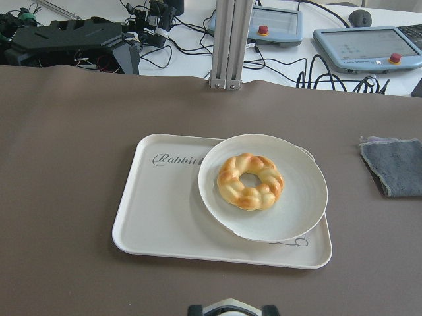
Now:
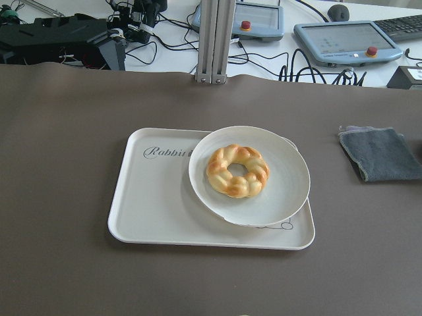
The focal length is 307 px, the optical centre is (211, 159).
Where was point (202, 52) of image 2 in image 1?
[217, 58]
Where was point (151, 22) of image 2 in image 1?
[166, 26]
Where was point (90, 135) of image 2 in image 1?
[99, 140]
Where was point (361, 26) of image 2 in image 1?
[384, 31]
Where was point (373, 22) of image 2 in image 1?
[397, 28]
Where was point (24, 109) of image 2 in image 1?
[35, 112]
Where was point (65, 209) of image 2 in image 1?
[70, 216]
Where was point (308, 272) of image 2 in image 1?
[324, 294]
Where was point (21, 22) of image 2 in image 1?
[38, 25]
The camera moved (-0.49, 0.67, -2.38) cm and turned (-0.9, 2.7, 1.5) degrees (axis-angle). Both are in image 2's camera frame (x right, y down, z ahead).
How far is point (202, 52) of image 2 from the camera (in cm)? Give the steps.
Match in image 1: (217, 58)
Lens distortion: small
Corrected for the turn = (217, 58) rotated by (0.9, -2.7, -1.5) degrees = (200, 53)
Disparity in x = 200 - 202 = -2 px, too small to triangulate
Estimated depth ≈ 62.4 cm
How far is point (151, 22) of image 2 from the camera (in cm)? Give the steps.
Match in image 1: (166, 26)
Lens distortion: small
Corrected for the turn = (166, 26) rotated by (0.9, -2.7, -1.5) degrees = (147, 21)
Disparity in x = 147 - 151 = -4 px, too small to triangulate
Estimated depth ≈ 89.9 cm
